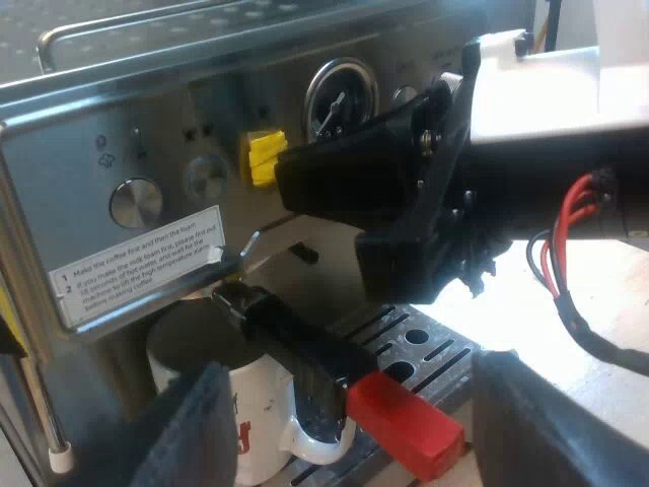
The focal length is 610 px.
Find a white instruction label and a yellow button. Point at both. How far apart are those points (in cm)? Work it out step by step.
White instruction label: at (131, 266), depth ≈ 23.5 cm
Yellow button: at (261, 157), depth ≈ 25.8 cm
Offset in the image plane ≈ 6.5 cm
Depth offset = 25.8 - 23.5 = 2.3 cm
Total distance = √(offset in the image plane² + depth offset²) = √(6.5² + 2.3²) = 6.9 cm
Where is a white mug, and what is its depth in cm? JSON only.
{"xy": [262, 421], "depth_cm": 34.9}
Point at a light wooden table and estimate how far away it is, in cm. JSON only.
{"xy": [608, 304], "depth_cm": 60.7}
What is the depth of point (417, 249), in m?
0.17
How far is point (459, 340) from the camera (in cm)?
48.2
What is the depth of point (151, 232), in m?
0.23
